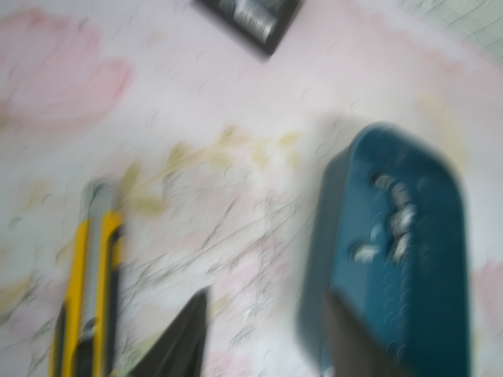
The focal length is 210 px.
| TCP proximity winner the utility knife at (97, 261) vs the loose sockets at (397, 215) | the utility knife |
